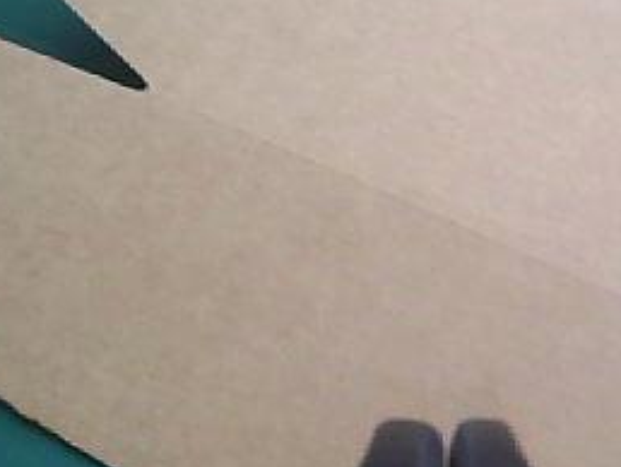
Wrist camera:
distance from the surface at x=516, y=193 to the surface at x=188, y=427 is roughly 4.4 in
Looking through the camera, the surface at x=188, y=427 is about 12.6 in away.
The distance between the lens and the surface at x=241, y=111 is 15.1 in.
